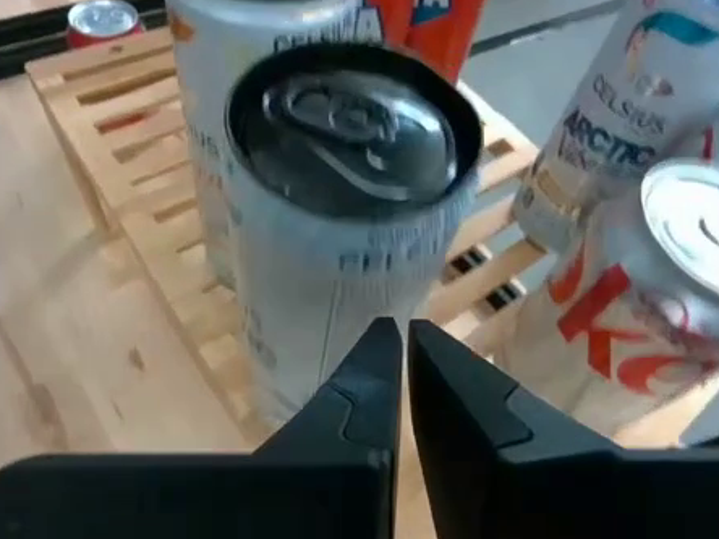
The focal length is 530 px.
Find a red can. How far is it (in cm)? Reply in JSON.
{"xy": [102, 18], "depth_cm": 44.0}
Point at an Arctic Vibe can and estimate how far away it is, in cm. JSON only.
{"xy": [703, 20], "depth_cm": 18.6}
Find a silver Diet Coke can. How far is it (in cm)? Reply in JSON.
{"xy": [682, 279], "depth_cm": 14.6}
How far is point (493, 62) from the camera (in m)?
2.199
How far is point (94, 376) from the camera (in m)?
0.391
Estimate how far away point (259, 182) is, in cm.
10.9
